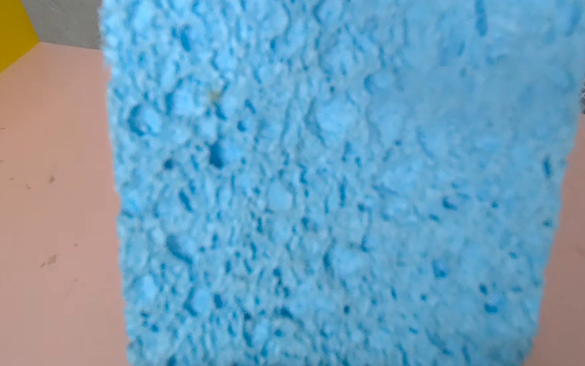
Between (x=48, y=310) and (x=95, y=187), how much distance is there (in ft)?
0.179

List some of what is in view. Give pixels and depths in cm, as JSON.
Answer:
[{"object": "light blue sponge", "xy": [338, 110], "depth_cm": 6.1}]

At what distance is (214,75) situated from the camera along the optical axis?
0.206ft

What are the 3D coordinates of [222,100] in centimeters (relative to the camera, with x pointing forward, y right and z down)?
(6.4, -1.0, -1.2)

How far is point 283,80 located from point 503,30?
0.031 metres

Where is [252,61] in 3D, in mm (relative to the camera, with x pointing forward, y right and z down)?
(60, -6, -16)

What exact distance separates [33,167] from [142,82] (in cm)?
18.8

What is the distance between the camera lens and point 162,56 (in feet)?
0.204

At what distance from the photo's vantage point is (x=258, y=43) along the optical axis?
59 mm

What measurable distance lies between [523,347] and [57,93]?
0.263 meters

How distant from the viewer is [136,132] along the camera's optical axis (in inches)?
2.54

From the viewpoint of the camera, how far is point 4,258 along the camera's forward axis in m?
0.188

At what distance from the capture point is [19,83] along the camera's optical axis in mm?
266

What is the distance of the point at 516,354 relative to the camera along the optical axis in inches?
2.78

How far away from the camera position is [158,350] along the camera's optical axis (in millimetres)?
76
